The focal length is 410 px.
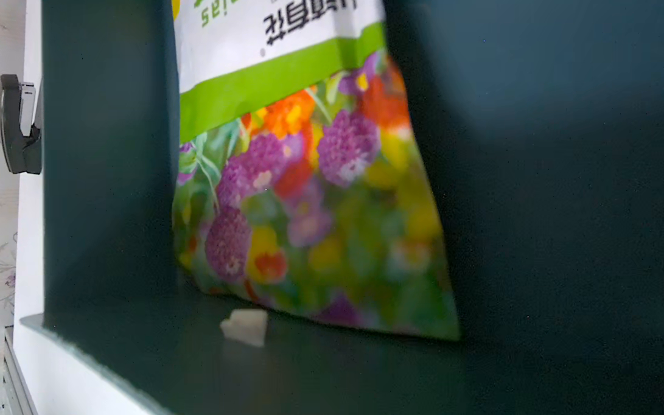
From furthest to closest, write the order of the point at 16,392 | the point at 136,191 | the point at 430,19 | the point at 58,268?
the point at 16,392 → the point at 136,191 → the point at 58,268 → the point at 430,19

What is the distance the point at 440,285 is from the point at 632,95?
0.047 meters

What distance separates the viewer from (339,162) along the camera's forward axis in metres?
0.104

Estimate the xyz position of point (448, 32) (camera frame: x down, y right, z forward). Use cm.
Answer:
(-3.7, 2.5, 9.6)

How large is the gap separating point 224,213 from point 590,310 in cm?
9.4

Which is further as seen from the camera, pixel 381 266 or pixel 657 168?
pixel 381 266

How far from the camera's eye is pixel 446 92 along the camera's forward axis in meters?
0.100

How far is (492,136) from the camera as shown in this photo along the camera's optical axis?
3.74 inches

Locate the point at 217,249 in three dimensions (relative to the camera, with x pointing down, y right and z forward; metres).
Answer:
(0.013, -0.040, 0.139)

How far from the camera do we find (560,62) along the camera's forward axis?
83mm

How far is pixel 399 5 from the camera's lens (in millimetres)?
104

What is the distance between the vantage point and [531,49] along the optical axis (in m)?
0.086

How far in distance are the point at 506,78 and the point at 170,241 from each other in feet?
0.443

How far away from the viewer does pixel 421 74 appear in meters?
0.103

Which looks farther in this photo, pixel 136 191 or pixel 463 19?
pixel 136 191

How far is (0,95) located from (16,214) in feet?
0.858

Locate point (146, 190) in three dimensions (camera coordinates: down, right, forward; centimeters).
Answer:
(-0.6, -7.8, 16.0)

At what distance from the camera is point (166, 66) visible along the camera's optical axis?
0.547 ft

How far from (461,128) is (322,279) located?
4.8 cm

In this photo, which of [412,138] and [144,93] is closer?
[412,138]

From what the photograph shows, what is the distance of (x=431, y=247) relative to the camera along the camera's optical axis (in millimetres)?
99

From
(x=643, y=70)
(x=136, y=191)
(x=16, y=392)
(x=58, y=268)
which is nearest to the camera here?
(x=643, y=70)
